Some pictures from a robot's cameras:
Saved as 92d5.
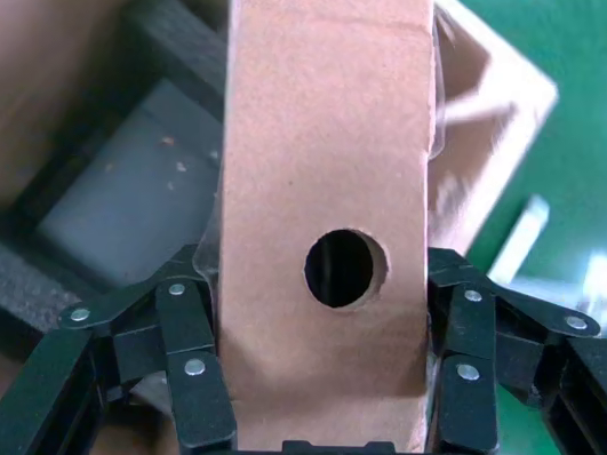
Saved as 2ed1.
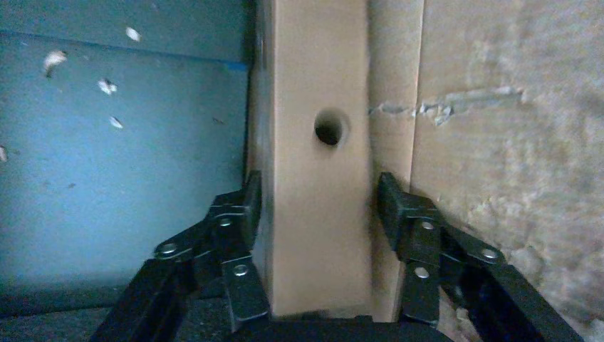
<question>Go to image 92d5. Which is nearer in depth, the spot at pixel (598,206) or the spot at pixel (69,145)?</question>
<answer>The spot at pixel (69,145).</answer>
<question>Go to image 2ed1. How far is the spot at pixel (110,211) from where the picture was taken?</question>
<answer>Estimated at 8.8 inches.</answer>
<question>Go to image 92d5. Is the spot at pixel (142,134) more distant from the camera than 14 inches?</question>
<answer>yes</answer>
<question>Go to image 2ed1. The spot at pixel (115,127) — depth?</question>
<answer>It's about 8.4 inches away.</answer>
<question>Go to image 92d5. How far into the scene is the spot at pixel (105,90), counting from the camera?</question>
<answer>19.4 inches from the camera.</answer>
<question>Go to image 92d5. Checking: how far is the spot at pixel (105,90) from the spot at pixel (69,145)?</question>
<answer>About 2.7 inches apart.</answer>
